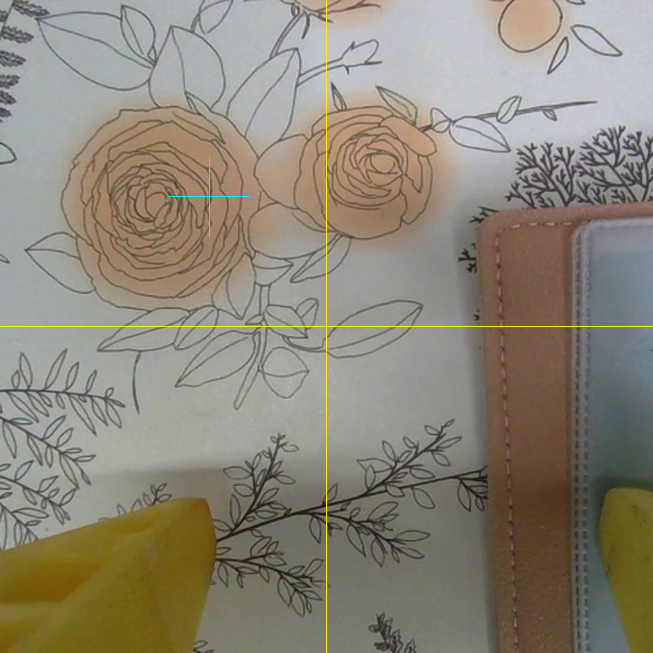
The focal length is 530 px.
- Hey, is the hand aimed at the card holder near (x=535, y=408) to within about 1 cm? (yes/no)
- No
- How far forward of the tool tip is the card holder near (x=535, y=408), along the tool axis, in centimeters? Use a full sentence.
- In the pointing direction, the distance still to close between the jaws and the card holder near (x=535, y=408) is 0.9 cm.
